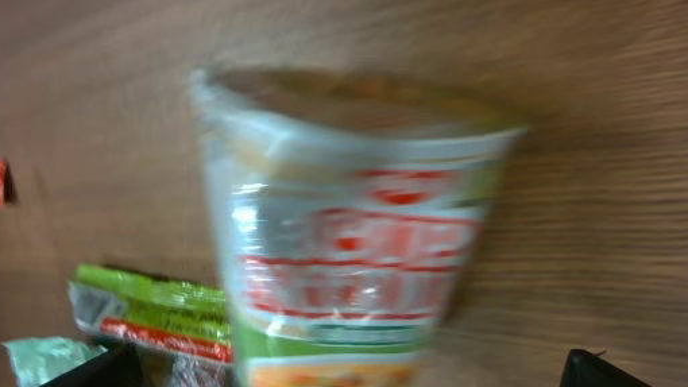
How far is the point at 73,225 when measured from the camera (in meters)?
0.294

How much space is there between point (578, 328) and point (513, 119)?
81 mm

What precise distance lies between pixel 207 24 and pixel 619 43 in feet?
0.578

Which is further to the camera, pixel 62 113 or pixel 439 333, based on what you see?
pixel 62 113

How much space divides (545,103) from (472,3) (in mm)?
45

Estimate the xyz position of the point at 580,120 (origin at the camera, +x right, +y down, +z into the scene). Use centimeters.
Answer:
(8.1, -2.5, 14.9)

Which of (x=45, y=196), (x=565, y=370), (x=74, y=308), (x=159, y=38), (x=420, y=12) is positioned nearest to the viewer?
(x=565, y=370)

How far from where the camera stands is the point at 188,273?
0.248 meters

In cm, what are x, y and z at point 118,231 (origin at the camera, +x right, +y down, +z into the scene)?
(-14.0, 2.4, 27.2)

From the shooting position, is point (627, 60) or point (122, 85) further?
point (122, 85)

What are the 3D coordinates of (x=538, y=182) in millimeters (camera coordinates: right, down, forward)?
(71, -4, 157)

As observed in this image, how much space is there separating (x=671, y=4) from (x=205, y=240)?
22.1 centimetres

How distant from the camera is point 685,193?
0.137 meters

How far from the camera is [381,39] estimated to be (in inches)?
6.96

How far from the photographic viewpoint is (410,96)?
175mm

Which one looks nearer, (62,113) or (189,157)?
(189,157)

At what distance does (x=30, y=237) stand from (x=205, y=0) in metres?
0.232

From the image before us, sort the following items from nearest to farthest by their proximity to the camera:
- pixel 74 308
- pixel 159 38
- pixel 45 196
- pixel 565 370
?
pixel 565 370 < pixel 159 38 < pixel 74 308 < pixel 45 196

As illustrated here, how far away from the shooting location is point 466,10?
160mm

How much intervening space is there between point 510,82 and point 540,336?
0.096 meters

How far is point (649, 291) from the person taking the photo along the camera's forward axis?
0.478 feet

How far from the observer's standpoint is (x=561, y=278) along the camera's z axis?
0.518ft

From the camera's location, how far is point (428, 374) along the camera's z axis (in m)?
0.189
